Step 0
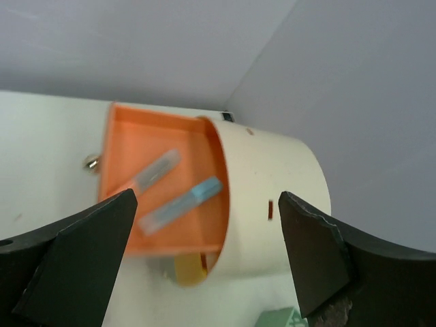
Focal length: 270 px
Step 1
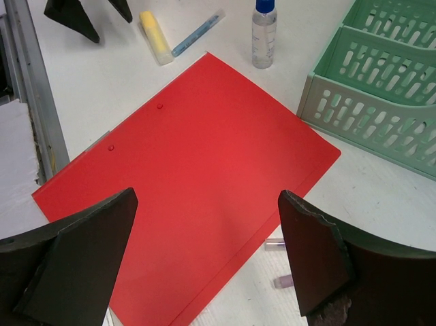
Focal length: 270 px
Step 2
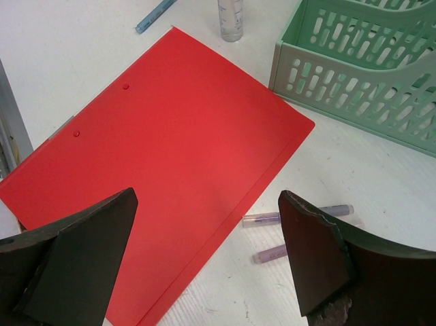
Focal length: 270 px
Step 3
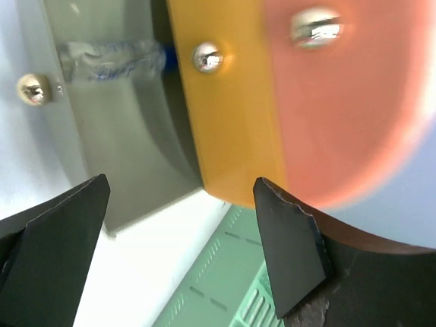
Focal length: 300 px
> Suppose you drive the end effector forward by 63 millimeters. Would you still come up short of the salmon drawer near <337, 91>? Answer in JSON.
{"estimate": false}
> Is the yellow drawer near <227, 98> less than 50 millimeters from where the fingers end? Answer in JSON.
{"estimate": false}
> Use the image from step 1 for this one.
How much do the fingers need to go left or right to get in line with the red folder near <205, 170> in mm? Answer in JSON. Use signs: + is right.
{"right_mm": -11}
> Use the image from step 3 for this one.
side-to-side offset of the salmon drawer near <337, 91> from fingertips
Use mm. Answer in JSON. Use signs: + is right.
{"right_mm": 88}
